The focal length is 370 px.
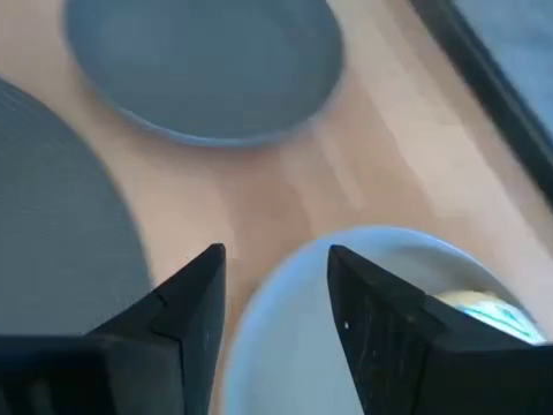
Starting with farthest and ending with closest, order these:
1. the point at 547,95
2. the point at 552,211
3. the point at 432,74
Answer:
the point at 547,95, the point at 432,74, the point at 552,211

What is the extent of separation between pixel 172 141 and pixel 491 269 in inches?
8.90

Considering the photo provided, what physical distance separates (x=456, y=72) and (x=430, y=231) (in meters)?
0.161

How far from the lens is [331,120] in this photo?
0.274m

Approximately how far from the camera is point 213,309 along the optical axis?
8.4 centimetres

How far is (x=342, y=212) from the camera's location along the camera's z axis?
24.5 centimetres

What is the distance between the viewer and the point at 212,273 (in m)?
0.084

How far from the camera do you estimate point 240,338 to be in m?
0.183

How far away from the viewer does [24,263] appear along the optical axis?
178mm

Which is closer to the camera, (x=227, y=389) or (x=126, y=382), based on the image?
(x=126, y=382)

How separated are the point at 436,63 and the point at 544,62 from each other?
1.971 meters

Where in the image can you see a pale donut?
(485,310)

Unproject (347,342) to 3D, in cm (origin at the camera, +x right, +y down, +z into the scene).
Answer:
(1.7, 3.3, 9.2)

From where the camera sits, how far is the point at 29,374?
0.034 metres

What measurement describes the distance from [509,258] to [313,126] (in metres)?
0.162

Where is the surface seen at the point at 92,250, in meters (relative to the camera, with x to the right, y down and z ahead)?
(-0.098, 0.023, 0.190)

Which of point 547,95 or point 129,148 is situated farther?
point 547,95

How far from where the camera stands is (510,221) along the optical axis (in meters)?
0.283
